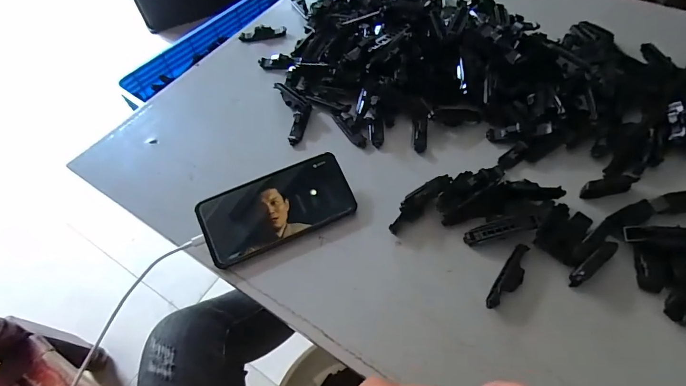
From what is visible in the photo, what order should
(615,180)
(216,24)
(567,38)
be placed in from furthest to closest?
(216,24), (567,38), (615,180)

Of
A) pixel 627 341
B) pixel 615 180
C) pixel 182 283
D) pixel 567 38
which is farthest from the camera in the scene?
pixel 182 283

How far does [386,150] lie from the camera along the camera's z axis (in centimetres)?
48.1

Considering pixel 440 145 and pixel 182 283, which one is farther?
pixel 182 283

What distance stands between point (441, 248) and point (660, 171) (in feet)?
0.976

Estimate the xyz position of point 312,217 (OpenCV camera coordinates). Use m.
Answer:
(-0.035, 0.028, 0.414)

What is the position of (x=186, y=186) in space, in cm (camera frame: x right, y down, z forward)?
(-20.0, -0.8, 45.9)

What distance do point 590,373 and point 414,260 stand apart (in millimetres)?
184

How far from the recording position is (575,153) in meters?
0.466

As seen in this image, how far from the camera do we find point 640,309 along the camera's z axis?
1.154 ft

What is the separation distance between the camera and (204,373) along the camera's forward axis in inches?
17.60

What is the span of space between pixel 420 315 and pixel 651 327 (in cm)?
21.5

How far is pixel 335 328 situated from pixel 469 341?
5.12 inches

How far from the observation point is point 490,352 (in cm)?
33.7

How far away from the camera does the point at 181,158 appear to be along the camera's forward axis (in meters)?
0.482

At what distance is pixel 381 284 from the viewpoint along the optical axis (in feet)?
1.252

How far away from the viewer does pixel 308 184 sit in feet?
1.378

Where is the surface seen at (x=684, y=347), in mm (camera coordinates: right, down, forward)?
(314, 142, 331)

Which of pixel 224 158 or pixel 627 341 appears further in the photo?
pixel 224 158

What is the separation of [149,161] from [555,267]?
0.506 meters

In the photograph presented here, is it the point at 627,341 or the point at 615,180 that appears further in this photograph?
the point at 615,180

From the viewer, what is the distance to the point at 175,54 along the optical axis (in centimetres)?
105.0

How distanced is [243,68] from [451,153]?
35.0 cm
